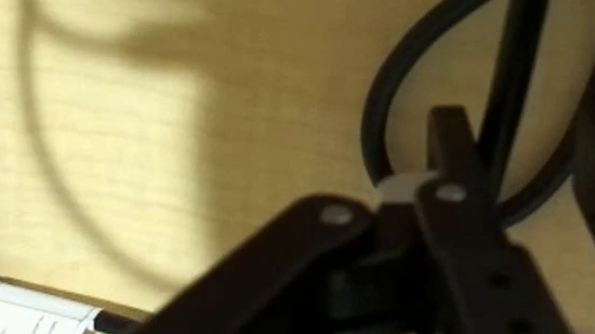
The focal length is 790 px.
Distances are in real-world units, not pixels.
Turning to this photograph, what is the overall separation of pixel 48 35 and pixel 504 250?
0.214 metres

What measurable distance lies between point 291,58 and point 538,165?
8.3 cm

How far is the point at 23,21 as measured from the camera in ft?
0.914

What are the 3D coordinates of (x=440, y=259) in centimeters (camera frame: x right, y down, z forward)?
(1.8, 1.2, 10.2)

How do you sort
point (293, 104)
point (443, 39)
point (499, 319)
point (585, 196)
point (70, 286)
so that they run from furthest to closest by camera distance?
1. point (70, 286)
2. point (293, 104)
3. point (443, 39)
4. point (585, 196)
5. point (499, 319)

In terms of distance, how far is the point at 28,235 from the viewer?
0.312 m

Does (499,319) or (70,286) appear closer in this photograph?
(499,319)

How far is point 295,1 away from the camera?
0.242 m

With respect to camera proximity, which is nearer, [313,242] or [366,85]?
[313,242]

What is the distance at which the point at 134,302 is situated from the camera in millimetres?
306

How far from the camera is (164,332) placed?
99 mm

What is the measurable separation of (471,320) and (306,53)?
0.166m

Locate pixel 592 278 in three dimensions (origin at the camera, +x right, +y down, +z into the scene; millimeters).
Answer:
(91, 34, 241)

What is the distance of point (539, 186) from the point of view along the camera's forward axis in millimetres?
233

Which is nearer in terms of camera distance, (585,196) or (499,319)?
(499,319)

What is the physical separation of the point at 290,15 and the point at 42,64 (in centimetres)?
9.4

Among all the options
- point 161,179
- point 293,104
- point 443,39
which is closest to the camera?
point 443,39

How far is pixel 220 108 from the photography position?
26.5 cm

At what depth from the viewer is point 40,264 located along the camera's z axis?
0.315 metres

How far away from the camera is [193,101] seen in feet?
0.876

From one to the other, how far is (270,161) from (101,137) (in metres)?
0.063

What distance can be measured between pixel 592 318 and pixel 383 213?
0.143 metres

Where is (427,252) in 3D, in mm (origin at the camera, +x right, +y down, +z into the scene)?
(18, 12, 109)
